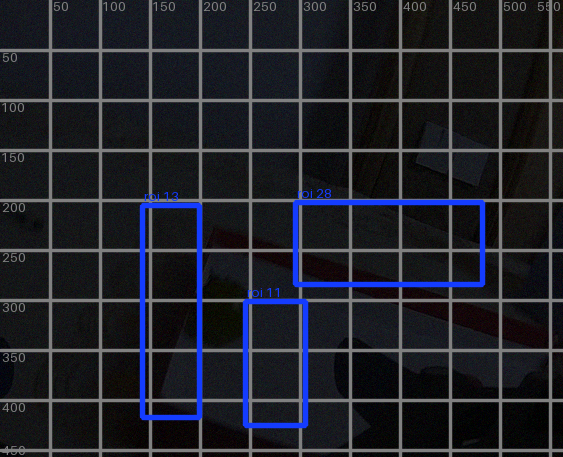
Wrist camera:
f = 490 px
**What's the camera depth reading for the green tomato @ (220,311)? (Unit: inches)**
It's 10.0 inches away.

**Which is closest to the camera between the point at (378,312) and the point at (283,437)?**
The point at (283,437) sits closer.

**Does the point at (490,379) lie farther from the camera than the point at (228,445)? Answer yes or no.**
yes

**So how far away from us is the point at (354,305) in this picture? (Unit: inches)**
Close to 13.7 inches.

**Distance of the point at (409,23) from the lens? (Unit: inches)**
Roughly 34.1 inches.

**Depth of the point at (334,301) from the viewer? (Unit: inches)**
Its depth is about 13.7 inches.

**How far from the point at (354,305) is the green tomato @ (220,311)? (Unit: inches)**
Straight line: 5.1 inches.

